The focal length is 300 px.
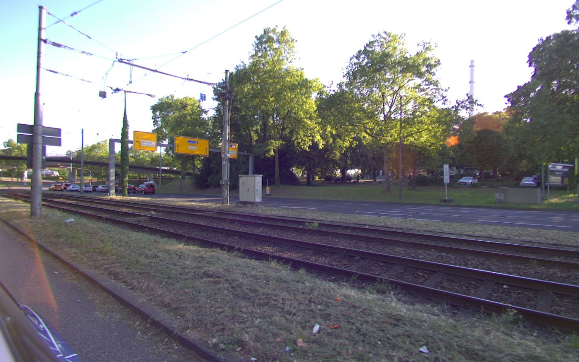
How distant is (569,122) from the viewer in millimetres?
22248

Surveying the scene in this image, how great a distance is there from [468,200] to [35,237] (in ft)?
93.7

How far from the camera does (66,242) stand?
21.6 feet

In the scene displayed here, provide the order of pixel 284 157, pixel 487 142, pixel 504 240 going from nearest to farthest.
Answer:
pixel 504 240 → pixel 284 157 → pixel 487 142

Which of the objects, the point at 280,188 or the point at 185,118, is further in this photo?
the point at 185,118

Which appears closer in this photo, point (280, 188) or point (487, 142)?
point (280, 188)

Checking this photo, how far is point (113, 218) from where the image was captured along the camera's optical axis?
13105 mm

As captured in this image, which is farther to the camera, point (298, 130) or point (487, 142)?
point (487, 142)

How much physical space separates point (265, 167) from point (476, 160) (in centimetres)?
4097

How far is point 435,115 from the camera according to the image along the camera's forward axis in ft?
103

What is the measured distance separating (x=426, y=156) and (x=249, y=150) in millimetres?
25620

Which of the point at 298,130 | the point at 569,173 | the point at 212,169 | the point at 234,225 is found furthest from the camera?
the point at 212,169

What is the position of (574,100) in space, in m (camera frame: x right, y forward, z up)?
(28.08, 29.24, 7.47)

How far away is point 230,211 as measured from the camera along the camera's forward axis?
623 inches

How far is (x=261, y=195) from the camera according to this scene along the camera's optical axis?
54.5ft

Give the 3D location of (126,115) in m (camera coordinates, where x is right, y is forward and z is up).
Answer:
(-15.11, 28.61, 6.00)

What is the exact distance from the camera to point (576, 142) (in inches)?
1062

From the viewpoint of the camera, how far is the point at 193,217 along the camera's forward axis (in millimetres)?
14018

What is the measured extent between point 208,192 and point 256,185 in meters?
36.9

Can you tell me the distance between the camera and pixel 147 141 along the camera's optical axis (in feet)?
108

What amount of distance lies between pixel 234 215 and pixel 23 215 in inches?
334

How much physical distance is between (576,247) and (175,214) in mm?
14592

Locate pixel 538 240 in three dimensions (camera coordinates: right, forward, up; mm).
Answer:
(6437, 7645, -1501)
